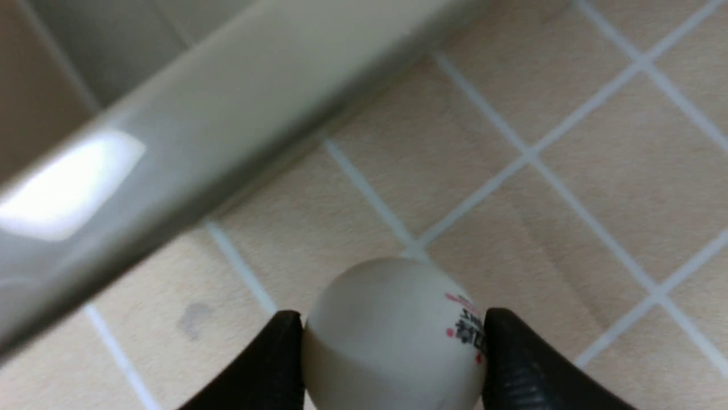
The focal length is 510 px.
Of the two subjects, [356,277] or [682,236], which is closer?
[356,277]

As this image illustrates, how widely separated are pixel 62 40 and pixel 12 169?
6.8 cm

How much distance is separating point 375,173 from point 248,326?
0.05 m

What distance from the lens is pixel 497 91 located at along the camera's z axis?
13.9 centimetres

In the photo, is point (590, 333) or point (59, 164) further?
point (590, 333)

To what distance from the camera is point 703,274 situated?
12.6 centimetres

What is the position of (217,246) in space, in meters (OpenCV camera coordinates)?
(-0.042, 0.009, 0.139)

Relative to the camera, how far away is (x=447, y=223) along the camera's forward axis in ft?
0.44

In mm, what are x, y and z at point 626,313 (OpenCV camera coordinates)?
(61, 24, 127)

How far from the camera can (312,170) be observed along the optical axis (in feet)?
0.46

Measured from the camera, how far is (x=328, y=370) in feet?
0.32

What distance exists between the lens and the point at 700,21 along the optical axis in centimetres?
13.7

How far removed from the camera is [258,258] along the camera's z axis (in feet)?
0.45

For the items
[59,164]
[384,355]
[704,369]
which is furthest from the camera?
[704,369]

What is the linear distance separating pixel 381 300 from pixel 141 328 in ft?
0.24

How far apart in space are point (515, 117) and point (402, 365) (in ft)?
0.25

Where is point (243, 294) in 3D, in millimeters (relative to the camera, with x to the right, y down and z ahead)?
(-35, 21, 136)

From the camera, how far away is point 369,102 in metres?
0.14

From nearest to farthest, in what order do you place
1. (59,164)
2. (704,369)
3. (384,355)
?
1. (59,164)
2. (384,355)
3. (704,369)

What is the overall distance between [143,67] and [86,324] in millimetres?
73

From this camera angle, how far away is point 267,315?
13.5cm

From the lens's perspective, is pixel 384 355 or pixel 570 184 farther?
pixel 570 184

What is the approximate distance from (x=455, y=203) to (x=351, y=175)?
1.14 inches
